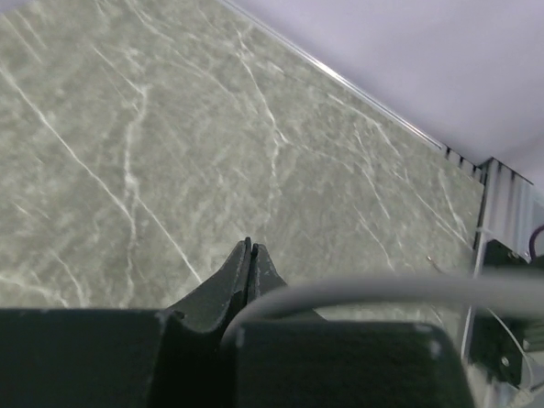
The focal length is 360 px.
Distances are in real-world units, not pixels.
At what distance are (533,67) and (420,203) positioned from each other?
0.262 m

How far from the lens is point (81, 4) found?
500mm

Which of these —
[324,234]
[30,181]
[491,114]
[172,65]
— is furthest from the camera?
[491,114]

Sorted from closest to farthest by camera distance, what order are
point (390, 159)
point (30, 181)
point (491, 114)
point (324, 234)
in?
point (30, 181) < point (324, 234) < point (390, 159) < point (491, 114)

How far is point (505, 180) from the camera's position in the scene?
64.4 cm

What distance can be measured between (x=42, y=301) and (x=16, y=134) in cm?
18.7

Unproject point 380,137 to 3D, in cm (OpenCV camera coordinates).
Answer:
(17.5, -10.8, 58.4)

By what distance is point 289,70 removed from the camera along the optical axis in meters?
0.586

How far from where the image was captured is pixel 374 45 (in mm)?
618

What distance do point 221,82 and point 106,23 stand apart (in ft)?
0.583

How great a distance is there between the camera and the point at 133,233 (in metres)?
0.372

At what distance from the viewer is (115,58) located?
0.475 meters

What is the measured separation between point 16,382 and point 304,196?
1.471 ft

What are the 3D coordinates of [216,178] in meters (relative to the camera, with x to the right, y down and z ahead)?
(-0.067, -0.031, 0.440)

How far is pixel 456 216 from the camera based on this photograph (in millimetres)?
556

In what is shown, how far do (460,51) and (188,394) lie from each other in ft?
2.153

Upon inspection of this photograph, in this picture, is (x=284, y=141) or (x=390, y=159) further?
(x=390, y=159)

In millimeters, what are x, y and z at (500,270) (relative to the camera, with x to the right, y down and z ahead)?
(329, 95, 514)

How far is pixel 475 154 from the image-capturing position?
67.1 cm

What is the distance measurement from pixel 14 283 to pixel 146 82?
0.288 meters

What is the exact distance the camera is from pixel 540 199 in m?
0.651

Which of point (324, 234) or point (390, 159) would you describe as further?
point (390, 159)

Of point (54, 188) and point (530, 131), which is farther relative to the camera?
point (530, 131)
